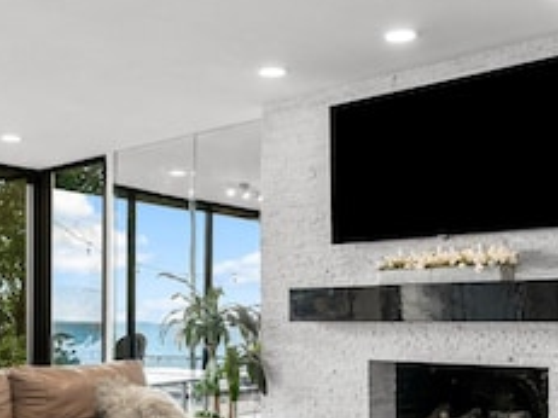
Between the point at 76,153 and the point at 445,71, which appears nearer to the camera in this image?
the point at 445,71

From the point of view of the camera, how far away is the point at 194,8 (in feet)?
13.2

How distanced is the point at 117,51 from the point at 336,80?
1.37m

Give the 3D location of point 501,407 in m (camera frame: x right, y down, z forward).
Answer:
(1.34, 1.20, 4.80)

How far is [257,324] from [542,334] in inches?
84.9

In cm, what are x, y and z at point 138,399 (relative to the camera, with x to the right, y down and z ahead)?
(-80, 109, 451)

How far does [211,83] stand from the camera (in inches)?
206

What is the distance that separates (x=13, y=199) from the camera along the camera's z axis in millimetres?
7868

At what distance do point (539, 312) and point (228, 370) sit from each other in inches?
85.8

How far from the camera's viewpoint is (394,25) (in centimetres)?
427

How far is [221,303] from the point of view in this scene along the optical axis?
240 inches

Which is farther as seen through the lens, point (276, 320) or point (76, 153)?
point (76, 153)

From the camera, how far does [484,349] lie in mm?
4487

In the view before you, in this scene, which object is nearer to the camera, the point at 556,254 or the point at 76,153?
the point at 556,254

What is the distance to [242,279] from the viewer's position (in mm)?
6160

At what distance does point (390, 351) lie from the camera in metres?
4.86

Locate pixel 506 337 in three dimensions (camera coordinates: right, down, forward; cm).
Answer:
(124, 71, 441)

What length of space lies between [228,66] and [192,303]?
1.96 metres

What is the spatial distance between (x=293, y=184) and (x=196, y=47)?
1.26 m

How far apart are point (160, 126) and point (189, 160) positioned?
0.42 m

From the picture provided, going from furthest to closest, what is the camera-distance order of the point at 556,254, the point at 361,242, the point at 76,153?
the point at 76,153
the point at 361,242
the point at 556,254

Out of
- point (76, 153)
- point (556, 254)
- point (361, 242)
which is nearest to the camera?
point (556, 254)

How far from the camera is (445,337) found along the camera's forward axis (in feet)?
15.2
